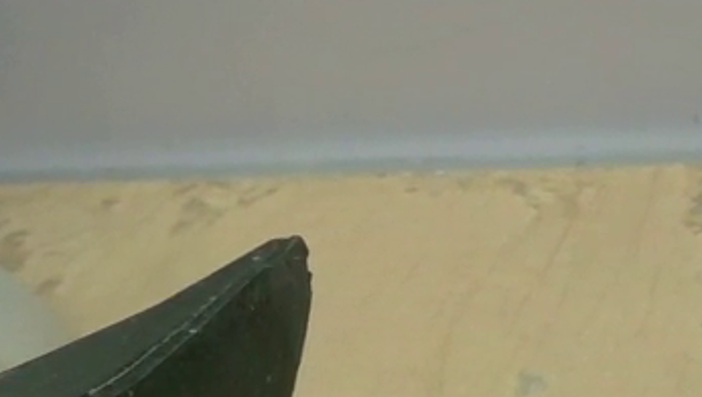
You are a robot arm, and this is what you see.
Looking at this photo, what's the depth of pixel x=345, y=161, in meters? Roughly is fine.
That's 0.65 m.
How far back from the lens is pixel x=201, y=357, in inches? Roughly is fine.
That's 4 in.
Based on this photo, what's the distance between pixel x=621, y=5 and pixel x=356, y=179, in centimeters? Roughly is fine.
They're about 22 cm apart.
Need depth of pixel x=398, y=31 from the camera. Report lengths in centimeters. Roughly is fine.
Estimated at 58 cm.
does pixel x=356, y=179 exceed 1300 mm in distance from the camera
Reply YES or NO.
NO
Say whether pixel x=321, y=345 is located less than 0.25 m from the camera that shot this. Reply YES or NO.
NO
